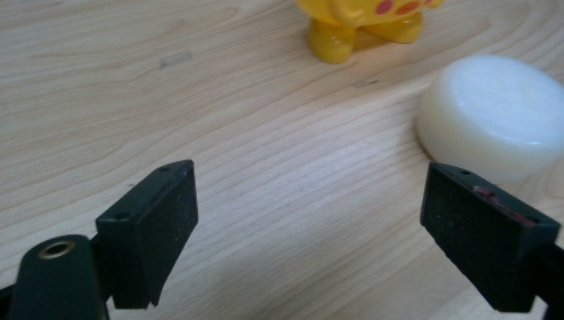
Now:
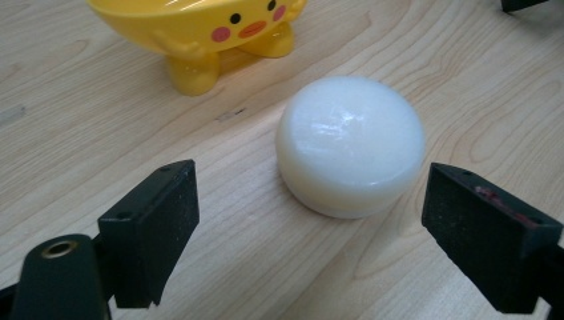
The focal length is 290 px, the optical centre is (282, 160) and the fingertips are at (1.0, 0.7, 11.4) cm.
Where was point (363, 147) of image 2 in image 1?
[522, 113]
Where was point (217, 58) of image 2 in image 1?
[354, 35]
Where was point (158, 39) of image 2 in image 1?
[334, 2]
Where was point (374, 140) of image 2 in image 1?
[532, 109]
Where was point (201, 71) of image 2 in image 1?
[343, 42]
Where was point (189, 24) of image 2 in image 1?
out of view
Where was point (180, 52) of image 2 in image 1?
[345, 18]
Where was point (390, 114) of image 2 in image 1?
[546, 89]
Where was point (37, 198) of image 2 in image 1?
[206, 123]
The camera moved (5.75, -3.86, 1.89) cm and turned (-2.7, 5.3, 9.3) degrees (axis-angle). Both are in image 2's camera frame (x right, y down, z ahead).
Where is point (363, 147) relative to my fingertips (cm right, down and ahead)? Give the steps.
Same point in image 1: (522, 113)
Lens distortion: small
With the camera's turn undone = (522, 113) rotated by (2.7, -5.3, -9.3) degrees = (471, 68)
Disparity in x = 471 - 363 = 108 px
Pixels from centre = 471 - 282 = 189 px
Depth = (focal length * move right - pixels from centre * move ahead) / disparity = (290 * 5.75 - 189 * 1.89) / 108 = (1667.5 - 357.21) / 108 = 1310.29 / 108 = 12.1 cm
Right of the camera = (x - centre x) * depth / focal length = (363 - 282) * 12.1 / 290 = 3.4 cm
Down from the camera = (y - centre y) * depth / focal length = (147 - 160) * 12.1 / 290 = -0.5 cm
From the fingertips = (right, down, depth) - fingertips = (3.4, -0.5, 12.1) - (1.0, 0.7, 11.4) = (2.4, -1.2, 0.7) cm
Would the fingertips close on that exact spot? maybe
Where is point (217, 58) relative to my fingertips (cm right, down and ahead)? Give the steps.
Same point in image 1: (354, 35)
Lens distortion: small
With the camera's turn undone = (354, 35) rotated by (2.7, -5.3, -9.3) degrees = (305, 13)
Disparity in x = 305 - 217 = 88 px
Pixels from centre = 305 - 282 = 23 px
Depth = (focal length * move right - pixels from centre * move ahead) / disparity = (290 * 5.75 - 23 * 1.89) / 88 = (1667.5 - 43.47) / 88 = 1624.03 / 88 = 18.5 cm
Right of the camera = (x - centre x) * depth / focal length = (217 - 282) * 18.5 / 290 = -4.1 cm
Down from the camera = (y - centre y) * depth / focal length = (58 - 160) * 18.5 / 290 = -6.5 cm
From the fingertips = (right, down, depth) - fingertips = (-4.1, -6.5, 18.5) - (1.0, 0.7, 11.4) = (-5.1, -7.2, 7.1) cm
Would the fingertips close on that exact spot? no
